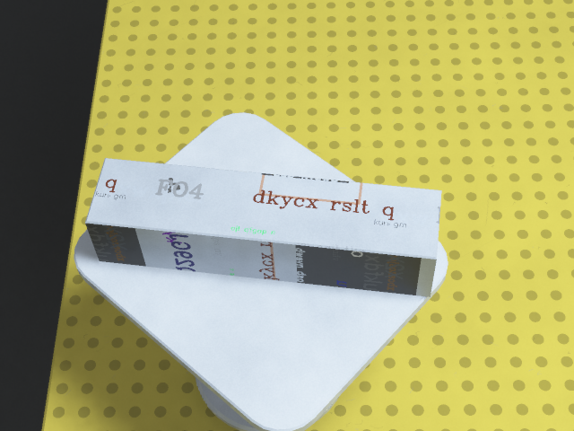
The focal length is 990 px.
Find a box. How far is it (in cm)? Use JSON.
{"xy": [266, 226], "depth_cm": 49.5}
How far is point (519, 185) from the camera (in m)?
0.715
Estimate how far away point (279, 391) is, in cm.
48.8
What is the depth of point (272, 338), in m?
0.504
